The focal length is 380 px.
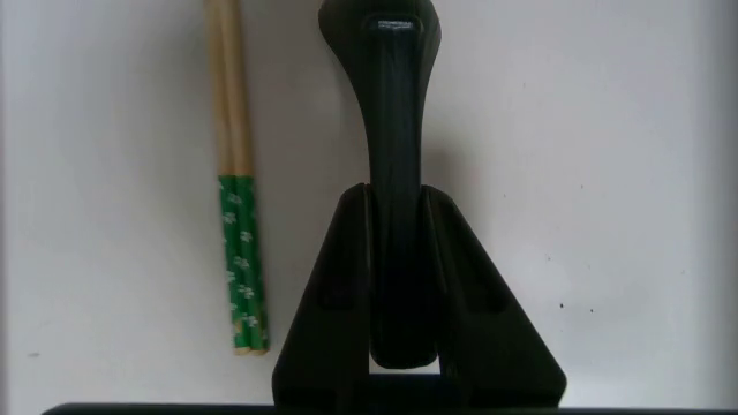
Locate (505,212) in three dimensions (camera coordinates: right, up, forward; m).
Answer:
(0.062, -0.002, 0.168)

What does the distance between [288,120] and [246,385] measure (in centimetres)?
12.2

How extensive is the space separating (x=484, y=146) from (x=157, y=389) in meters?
0.185

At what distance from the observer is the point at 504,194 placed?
167mm

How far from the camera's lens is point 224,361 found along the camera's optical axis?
17.2 centimetres

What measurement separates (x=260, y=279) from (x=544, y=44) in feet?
0.531

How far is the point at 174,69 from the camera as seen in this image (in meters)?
0.166

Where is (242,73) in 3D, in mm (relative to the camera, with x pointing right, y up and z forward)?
(-54, 59, 165)

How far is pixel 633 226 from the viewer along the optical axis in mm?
167

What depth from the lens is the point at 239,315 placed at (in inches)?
6.38

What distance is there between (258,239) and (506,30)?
142 mm

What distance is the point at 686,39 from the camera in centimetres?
16.3

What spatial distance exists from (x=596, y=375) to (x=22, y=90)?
0.927 feet

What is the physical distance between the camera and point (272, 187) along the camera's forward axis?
168 millimetres

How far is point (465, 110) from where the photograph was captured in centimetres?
16.5

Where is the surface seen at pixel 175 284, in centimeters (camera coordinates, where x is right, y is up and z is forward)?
(-8.6, -3.4, 17.1)

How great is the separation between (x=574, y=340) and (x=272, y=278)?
139mm

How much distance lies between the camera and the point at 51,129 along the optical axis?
0.535 feet
